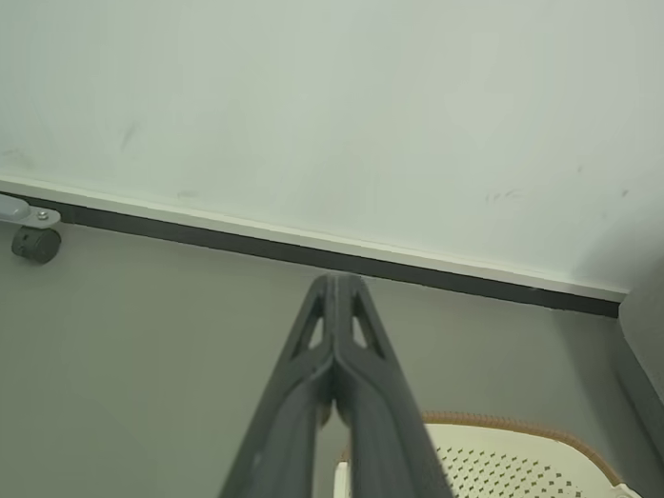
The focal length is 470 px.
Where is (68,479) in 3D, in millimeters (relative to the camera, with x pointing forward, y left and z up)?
(465, 280, -245)

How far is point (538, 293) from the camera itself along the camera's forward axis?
2.688 feet

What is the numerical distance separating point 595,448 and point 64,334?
2.472 ft

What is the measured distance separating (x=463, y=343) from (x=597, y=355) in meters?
0.248

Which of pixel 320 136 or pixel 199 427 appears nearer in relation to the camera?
pixel 199 427

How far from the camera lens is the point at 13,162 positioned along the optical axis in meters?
0.698

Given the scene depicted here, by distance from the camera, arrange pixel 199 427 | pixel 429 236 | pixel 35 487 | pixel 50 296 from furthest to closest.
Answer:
pixel 429 236 > pixel 50 296 > pixel 199 427 > pixel 35 487

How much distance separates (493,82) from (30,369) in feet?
2.283

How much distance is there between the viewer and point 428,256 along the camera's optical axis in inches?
30.49

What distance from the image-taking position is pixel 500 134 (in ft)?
2.155

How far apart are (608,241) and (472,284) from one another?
231 millimetres

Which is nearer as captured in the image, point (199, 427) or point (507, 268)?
point (199, 427)

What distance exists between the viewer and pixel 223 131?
665mm

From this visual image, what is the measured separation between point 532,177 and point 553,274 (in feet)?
0.678

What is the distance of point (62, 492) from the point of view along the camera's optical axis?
455mm

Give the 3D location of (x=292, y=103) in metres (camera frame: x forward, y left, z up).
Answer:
(0.640, 0.052, 0.200)

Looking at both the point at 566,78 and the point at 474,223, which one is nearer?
the point at 566,78

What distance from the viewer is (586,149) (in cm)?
66.4

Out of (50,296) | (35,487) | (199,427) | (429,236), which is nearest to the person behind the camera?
(35,487)

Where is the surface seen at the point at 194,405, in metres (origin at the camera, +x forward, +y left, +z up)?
(0.563, 0.171, -0.197)

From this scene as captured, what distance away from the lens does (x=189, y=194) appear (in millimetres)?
728

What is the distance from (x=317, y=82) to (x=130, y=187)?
0.337 meters

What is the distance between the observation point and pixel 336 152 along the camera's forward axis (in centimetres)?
68.0
